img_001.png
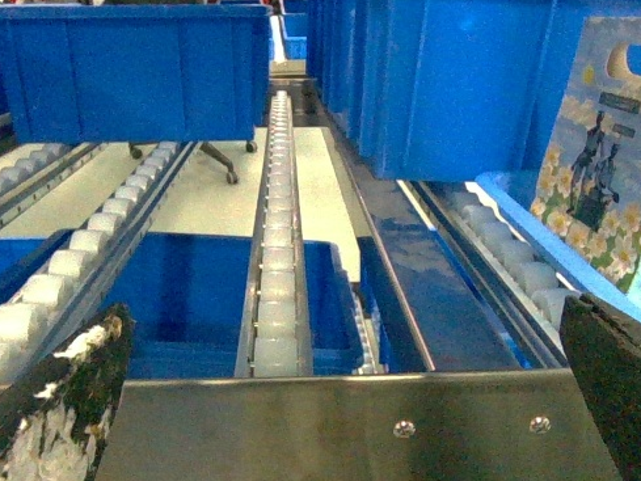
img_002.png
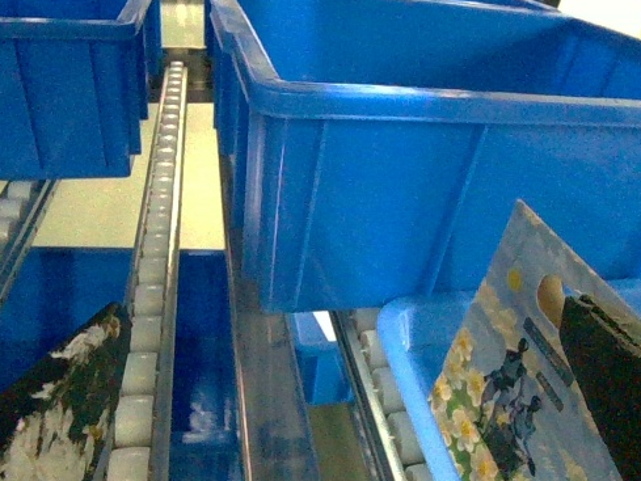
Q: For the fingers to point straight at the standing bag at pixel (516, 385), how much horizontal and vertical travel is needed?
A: Right 9.5 centimeters; down 13.9 centimeters.
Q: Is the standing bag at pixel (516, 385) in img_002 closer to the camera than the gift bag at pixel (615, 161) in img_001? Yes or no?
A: Yes.
